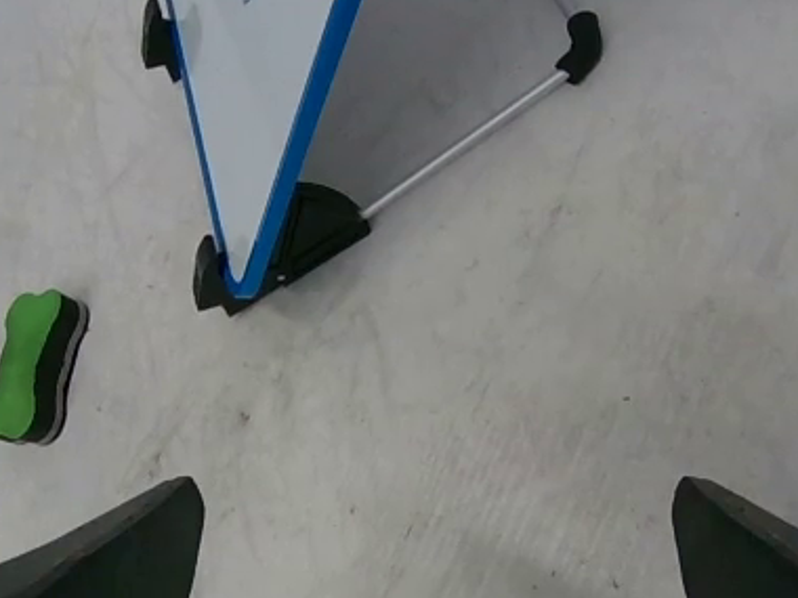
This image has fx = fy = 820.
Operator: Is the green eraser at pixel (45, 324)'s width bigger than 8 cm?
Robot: No.
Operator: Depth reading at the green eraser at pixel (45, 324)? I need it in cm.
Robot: About 38.2 cm.
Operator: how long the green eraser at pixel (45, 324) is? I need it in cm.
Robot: About 7.4 cm.
